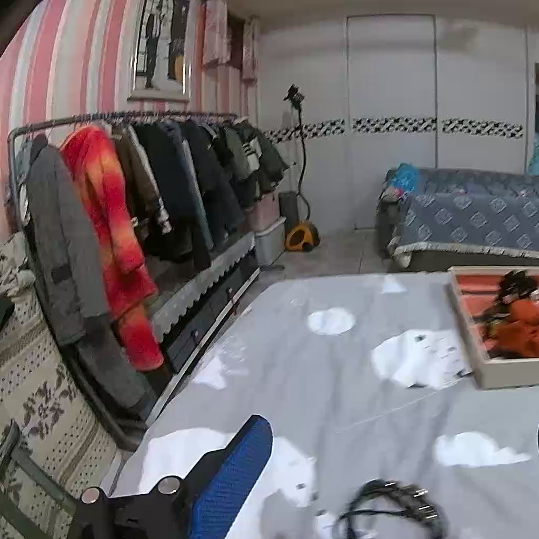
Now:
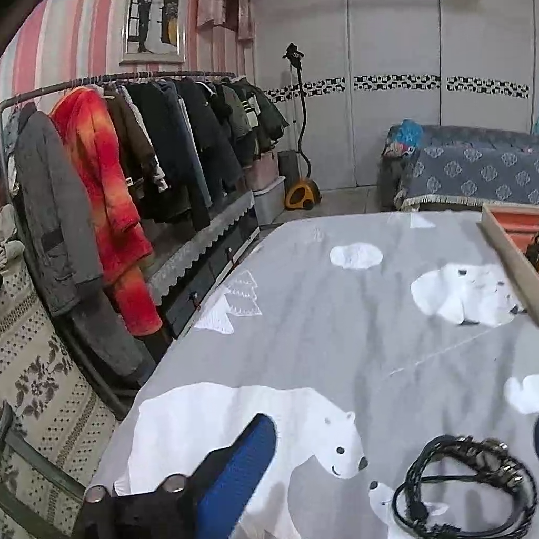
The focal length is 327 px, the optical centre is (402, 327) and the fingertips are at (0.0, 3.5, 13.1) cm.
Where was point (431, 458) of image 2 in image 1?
[367, 496]
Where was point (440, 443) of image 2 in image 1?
[374, 485]
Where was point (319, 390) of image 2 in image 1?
[288, 439]
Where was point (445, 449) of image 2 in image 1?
[378, 490]
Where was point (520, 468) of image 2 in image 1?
[436, 508]
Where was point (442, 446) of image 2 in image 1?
[375, 487]
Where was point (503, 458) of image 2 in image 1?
[422, 500]
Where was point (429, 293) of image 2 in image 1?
[387, 359]
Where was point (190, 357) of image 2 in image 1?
[189, 405]
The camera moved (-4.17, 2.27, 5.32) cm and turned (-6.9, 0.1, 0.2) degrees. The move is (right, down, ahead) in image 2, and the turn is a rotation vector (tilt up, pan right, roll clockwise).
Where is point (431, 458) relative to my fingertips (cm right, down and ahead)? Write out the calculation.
Same point in image 1: (367, 496)
Lens distortion: too large to triangulate
Depth ≈ 17.1 cm
Right of the camera ≈ 1.6 cm
Down from the camera ≈ 7.3 cm
Offset = (right, down, depth) - fingertips = (1.6, 7.3, 17.1) - (0.0, 3.5, 13.1) = (1.6, 3.8, 4.0) cm
Would the fingertips close on that exact spot? no
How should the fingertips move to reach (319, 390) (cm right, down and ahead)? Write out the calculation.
Same point in image 1: (288, 439)
Lens distortion: too large to triangulate
Depth ≈ 21.1 cm
Right of the camera ≈ -5.6 cm
Down from the camera ≈ 4.3 cm
Offset = (right, down, depth) - fingertips = (-5.6, 4.3, 21.1) - (0.0, 3.5, 13.1) = (-5.6, 0.8, 8.0) cm
Would the fingertips close on that exact spot? no
